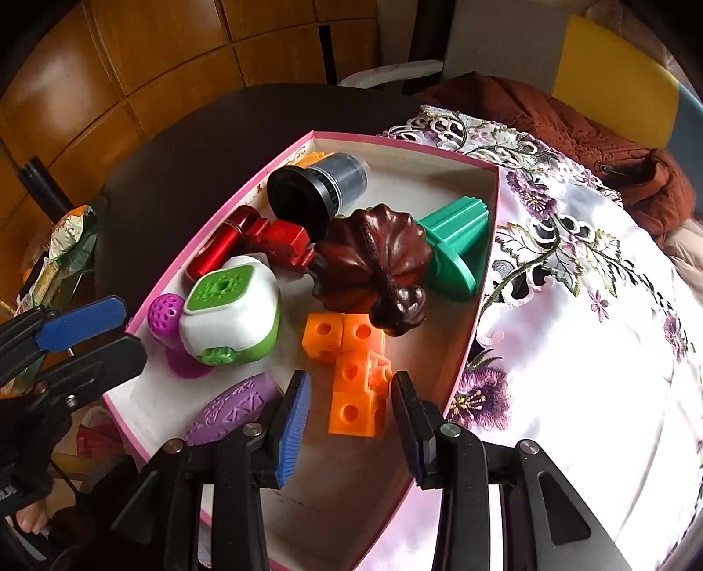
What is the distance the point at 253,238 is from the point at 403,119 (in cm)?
27.8

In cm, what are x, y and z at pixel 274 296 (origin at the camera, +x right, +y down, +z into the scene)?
(-3.7, -0.5, 13.1)

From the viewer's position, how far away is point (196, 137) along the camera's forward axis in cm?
37.4

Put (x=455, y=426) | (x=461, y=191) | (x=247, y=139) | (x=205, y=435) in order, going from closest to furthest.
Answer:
1. (x=455, y=426)
2. (x=205, y=435)
3. (x=461, y=191)
4. (x=247, y=139)

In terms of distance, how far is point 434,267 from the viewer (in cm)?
13.7

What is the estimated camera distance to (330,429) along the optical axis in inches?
4.29

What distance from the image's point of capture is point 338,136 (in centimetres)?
22.3

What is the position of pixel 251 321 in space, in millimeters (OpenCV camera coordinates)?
(-43, 6, 112)

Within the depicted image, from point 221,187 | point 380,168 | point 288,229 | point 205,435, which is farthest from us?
point 221,187

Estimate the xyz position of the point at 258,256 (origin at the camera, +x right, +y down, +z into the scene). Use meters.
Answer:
(-0.059, -0.032, 0.165)

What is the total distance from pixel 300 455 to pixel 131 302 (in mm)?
207

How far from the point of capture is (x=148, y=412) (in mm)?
137

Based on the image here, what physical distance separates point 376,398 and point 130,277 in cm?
26.2

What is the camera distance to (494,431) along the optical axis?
0.386ft

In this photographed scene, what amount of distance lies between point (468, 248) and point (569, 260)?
0.360ft

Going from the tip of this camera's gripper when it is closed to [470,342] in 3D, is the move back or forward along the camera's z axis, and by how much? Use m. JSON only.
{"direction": "back", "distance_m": 0.019}

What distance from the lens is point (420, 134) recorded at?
26.1 cm

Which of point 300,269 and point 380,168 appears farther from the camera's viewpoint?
point 380,168

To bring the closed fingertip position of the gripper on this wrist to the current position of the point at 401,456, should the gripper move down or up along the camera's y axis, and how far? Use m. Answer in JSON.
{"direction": "down", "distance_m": 0.037}

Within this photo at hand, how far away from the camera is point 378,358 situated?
0.400 ft

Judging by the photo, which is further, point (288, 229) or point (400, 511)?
point (288, 229)

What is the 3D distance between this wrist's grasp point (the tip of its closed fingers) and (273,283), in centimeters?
6.4

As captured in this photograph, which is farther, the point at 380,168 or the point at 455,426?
the point at 380,168

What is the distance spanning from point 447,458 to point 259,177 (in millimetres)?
230

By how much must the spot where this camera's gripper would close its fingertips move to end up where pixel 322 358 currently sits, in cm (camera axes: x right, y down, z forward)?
(-1.5, -1.0, 0.6)

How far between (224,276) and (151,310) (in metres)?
0.05

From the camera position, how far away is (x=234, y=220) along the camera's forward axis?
0.587 ft
